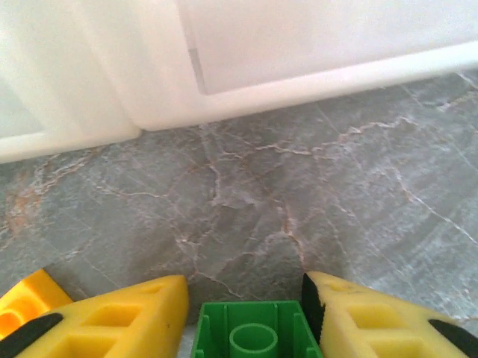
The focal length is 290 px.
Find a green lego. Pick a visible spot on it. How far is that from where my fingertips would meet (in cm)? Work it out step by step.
Where the fingertips would meet: at (239, 288), depth: about 9.4 cm
Green lego: at (267, 328), depth: about 7.9 cm
Ahead = object depth - fingertip depth = 7.9 - 9.4 = -1.5 cm
Right of the fingertips: about 0.8 cm
Down from the fingertips: about 0.5 cm
Total distance = sqrt(ahead^2 + right^2 + down^2) = sqrt((-1.5)^2 + 0.8^2 + 0.5^2) = 1.8 cm
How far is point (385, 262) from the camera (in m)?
0.094
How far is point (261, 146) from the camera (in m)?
0.091
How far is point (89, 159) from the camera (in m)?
0.092
